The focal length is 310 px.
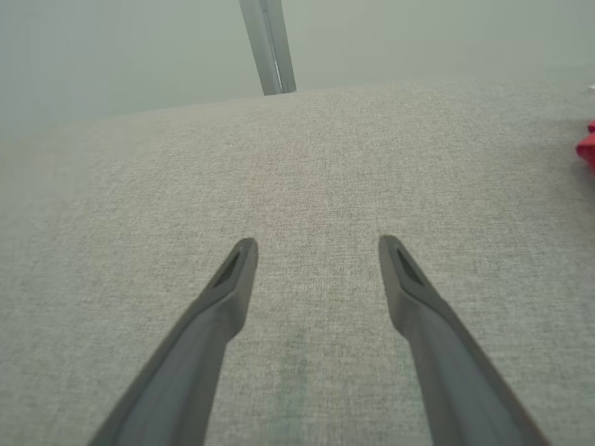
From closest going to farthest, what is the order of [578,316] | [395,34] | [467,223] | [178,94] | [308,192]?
[578,316]
[467,223]
[308,192]
[395,34]
[178,94]

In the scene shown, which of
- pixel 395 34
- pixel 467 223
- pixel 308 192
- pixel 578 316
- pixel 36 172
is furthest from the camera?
pixel 395 34

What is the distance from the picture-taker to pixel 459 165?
19.8cm

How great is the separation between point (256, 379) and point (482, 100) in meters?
0.280

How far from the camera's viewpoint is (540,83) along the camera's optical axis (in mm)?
275

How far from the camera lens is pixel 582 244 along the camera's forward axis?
5.70 inches

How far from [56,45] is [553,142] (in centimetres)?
85.5

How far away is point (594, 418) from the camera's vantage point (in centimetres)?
10.0

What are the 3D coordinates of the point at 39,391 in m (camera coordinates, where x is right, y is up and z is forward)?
(-0.121, -0.079, 0.140)

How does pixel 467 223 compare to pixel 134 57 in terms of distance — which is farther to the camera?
pixel 134 57

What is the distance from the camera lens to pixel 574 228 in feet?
0.498

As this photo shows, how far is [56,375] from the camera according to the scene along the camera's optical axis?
14.4 centimetres

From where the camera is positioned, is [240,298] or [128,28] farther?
[128,28]

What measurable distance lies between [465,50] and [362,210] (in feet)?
1.885

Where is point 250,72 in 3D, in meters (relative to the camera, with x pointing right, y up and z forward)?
(-0.099, 0.314, 0.635)

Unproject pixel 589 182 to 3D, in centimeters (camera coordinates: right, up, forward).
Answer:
(17.2, 2.4, 17.1)

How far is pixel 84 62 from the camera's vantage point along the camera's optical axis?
64.3 cm

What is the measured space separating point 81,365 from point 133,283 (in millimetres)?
45

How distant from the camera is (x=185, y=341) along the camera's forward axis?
68mm

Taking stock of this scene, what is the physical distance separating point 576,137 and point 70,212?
1.216 feet

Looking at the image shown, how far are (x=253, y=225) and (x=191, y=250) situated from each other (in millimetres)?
39

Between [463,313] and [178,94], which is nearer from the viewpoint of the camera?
[463,313]

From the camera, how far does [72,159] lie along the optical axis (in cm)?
30.1
